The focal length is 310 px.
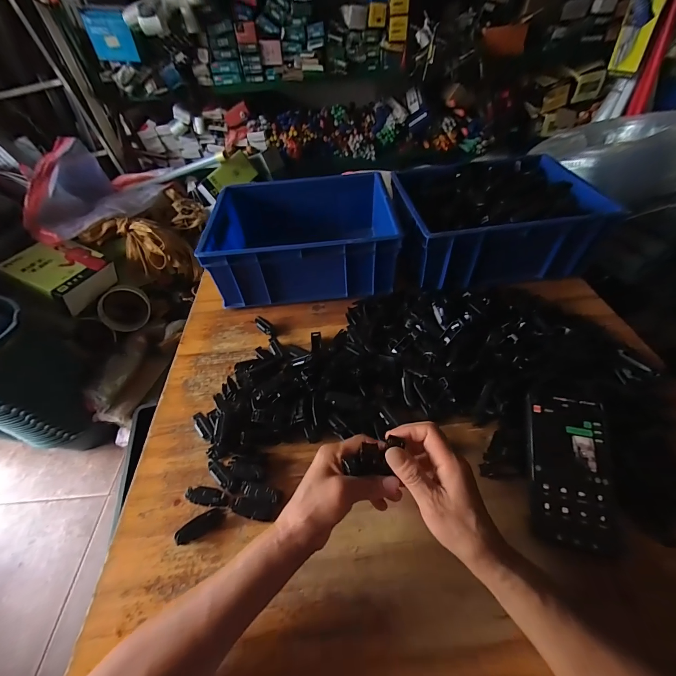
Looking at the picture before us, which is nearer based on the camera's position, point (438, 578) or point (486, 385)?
point (438, 578)

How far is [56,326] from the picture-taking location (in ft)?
3.455

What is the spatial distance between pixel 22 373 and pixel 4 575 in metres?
0.625

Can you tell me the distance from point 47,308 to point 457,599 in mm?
1355

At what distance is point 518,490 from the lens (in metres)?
0.349

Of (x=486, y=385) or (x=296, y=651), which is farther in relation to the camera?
(x=486, y=385)

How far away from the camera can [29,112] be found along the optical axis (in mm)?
1413

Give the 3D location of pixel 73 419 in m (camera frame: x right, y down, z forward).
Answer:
(-0.934, 0.287, 1.101)

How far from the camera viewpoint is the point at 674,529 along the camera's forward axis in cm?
32.1

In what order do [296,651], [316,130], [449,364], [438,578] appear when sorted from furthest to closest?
1. [316,130]
2. [449,364]
3. [438,578]
4. [296,651]

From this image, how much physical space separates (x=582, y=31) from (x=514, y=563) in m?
2.014

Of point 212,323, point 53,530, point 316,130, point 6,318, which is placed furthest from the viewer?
point 316,130

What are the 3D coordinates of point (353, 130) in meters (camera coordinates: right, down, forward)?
(0.081, -1.053, 1.576)

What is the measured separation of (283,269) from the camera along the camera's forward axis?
0.534 meters

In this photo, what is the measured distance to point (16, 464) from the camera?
47.63 inches

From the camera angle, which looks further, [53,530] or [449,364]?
[53,530]

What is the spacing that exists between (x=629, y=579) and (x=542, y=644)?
0.129 metres

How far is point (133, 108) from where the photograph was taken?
156.7 cm

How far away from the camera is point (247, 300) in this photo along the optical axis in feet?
1.916

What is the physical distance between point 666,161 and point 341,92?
4.560 ft

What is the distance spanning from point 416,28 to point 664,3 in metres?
0.877

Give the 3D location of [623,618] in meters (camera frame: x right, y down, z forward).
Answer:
(0.255, 0.250, 0.278)

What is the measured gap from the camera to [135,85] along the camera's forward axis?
56.53 inches
